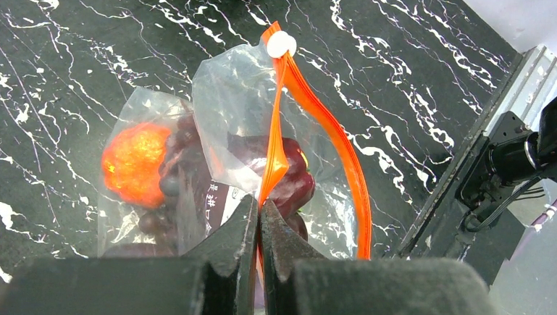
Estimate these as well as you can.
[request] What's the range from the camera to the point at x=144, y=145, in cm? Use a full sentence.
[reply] In this image, the depth of the point at x=144, y=145 is roughly 26.4 cm.
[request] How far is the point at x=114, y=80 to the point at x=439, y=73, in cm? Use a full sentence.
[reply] The segment joining the point at x=114, y=80 and the point at x=439, y=73 has a length of 47.4 cm.
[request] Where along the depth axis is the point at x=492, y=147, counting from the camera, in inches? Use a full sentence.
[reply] The distance from the camera to the point at x=492, y=147 is 18.9 in.
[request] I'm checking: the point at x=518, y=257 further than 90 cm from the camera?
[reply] no
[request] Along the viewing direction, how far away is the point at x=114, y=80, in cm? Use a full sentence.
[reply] Seen from the camera, the point at x=114, y=80 lies at a depth of 34.9 cm.
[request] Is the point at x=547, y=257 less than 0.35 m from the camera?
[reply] no
